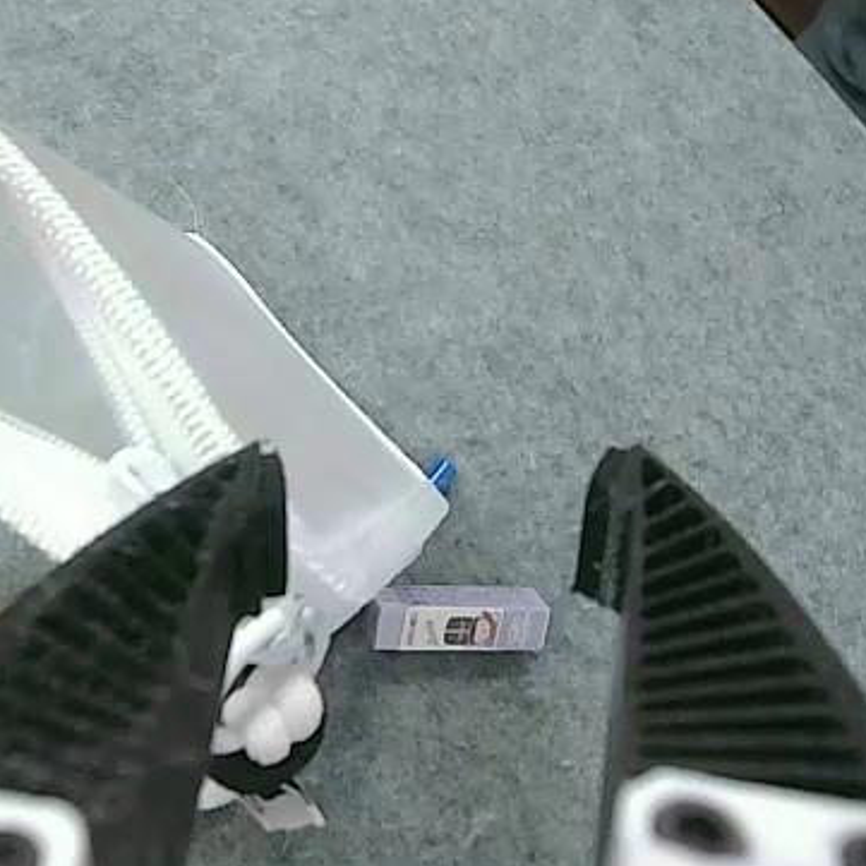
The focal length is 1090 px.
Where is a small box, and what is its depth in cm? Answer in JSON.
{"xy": [461, 622], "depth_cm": 35.3}
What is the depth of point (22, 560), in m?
0.335
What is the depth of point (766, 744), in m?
0.084
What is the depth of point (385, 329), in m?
0.397
